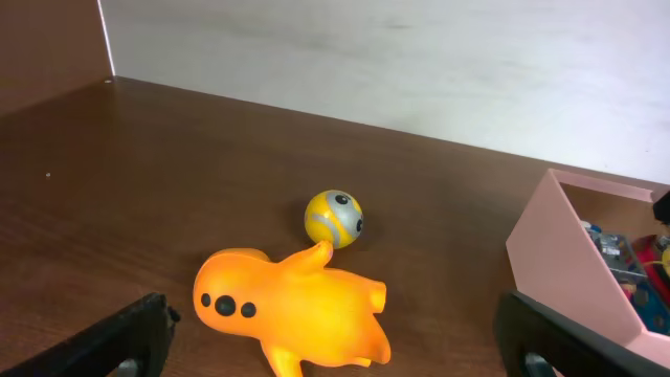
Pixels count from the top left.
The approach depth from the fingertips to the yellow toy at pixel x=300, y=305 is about 9.5 cm.
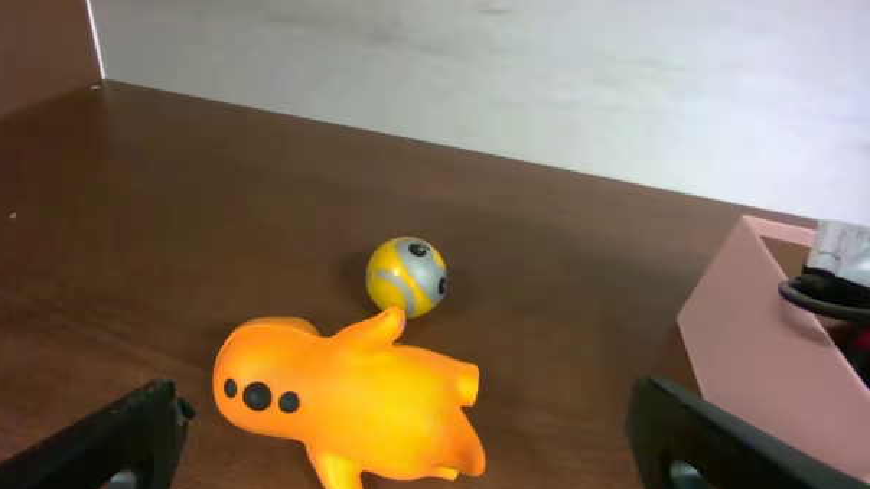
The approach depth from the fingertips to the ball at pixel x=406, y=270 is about 19.5 cm.
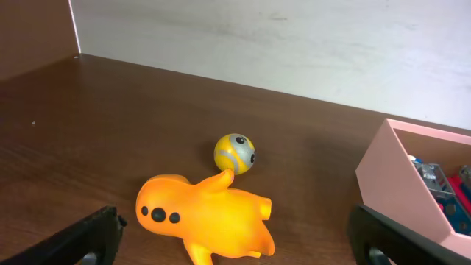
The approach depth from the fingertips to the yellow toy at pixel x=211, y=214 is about 9.5 cm.
